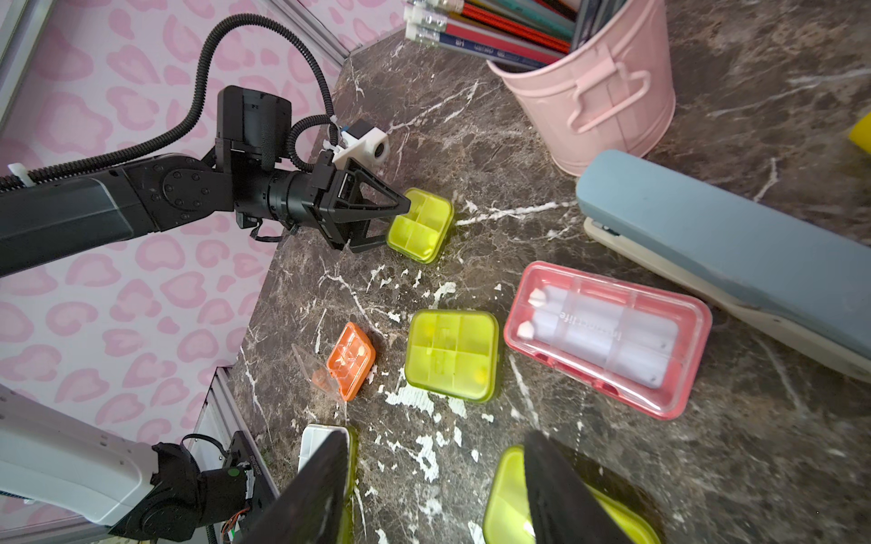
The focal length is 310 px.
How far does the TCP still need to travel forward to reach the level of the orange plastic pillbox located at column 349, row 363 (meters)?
0.221 meters
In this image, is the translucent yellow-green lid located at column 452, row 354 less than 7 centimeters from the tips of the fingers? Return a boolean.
false
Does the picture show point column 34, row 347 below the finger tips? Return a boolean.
false
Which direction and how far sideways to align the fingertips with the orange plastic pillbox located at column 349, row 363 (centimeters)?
left 10.2 centimeters
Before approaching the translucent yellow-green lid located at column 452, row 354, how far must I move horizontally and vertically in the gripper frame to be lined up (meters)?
right 0.016 meters and down 0.090 meters
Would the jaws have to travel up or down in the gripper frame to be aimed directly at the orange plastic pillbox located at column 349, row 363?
down
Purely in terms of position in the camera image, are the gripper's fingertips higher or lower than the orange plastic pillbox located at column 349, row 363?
lower
